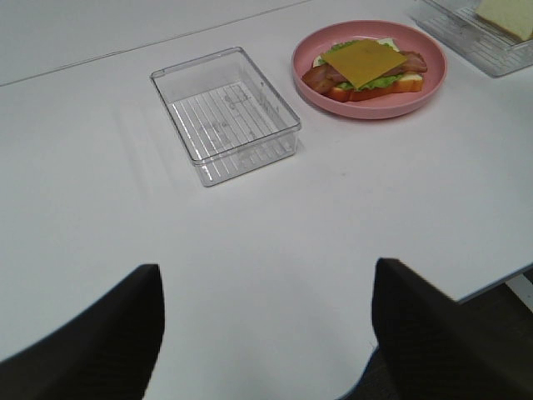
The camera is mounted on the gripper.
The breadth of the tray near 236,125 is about 5.4 in.
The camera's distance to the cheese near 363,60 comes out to 21.8 in.
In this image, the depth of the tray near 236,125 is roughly 21.4 in.
